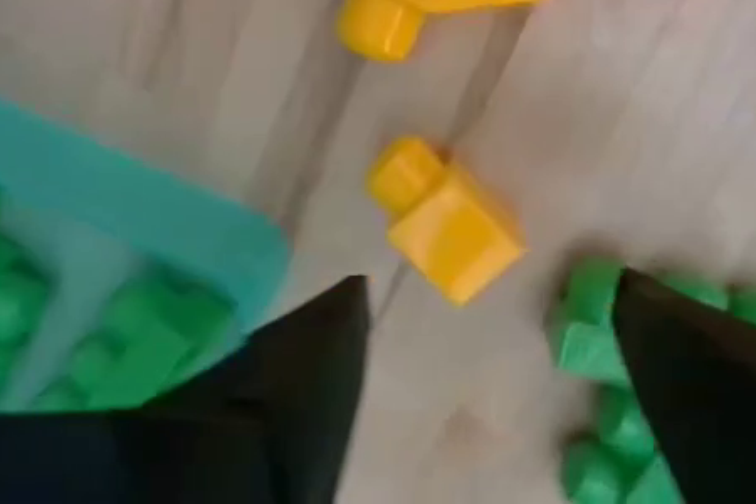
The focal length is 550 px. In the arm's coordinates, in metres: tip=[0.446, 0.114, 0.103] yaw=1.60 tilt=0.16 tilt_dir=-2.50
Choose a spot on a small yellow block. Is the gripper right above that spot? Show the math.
Small yellow block: at (447, 227)
Where the gripper would land: (493, 206)
Error right in the picture ≈ -0.015 m
Error up in the picture ≈ -0.007 m
Picture right, in the arm's axes = (cos(yaw), sin(yaw)) = (cos(1.60), sin(1.60)) = (-0.029, 1.000)
Picture up, in the arm's axes = (-sin(yaw), cos(yaw)) = (-1.000, -0.029)
Move = error right × picture right + error up × picture up = -0.015 × (-0.029, 1.000) + (-0.007) × (-1.000, -0.029) = (0.007, -0.015) m
Goal = tip + move = (0.446, 0.114) + (0.007, -0.015) = (0.453, 0.099) m
Distance to move = √(0.007² + (-0.015)²) = 0.017 m
Lined up (within 0.02 m)? 0.017 < 0.02, so yes
